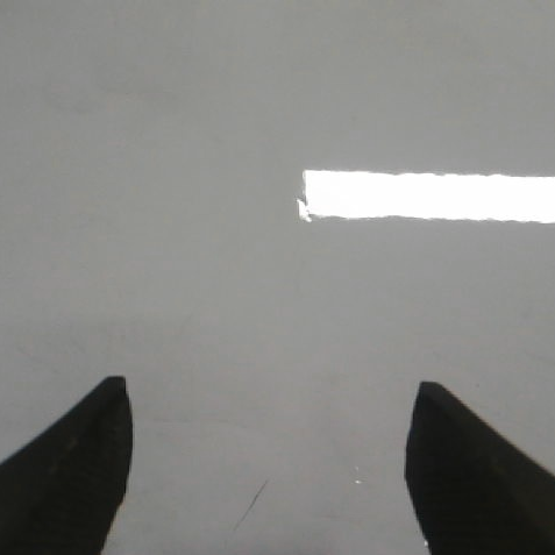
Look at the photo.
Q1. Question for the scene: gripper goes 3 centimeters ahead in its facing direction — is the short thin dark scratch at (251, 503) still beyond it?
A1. yes

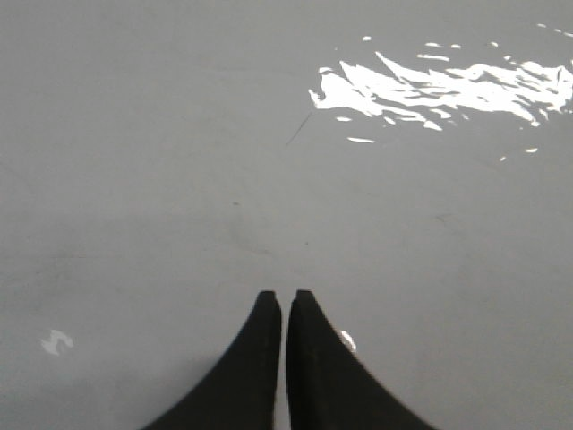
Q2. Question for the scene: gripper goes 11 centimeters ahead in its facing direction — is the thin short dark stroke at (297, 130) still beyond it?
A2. no

